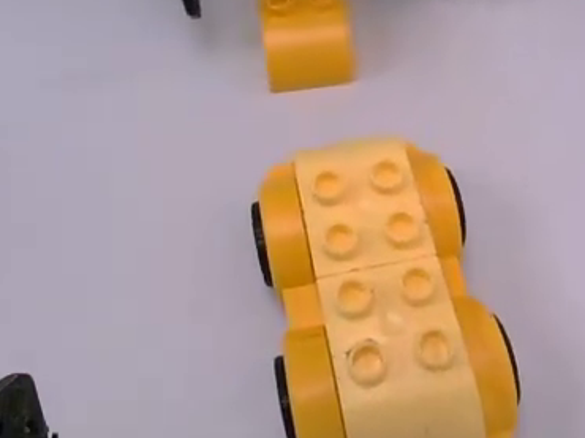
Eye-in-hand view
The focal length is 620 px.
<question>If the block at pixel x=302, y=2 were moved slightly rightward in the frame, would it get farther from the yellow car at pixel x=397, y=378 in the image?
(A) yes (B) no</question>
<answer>B</answer>
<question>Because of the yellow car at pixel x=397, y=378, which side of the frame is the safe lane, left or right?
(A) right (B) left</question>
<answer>B</answer>
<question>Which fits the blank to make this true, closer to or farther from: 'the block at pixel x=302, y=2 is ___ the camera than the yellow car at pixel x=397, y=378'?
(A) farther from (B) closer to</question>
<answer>A</answer>
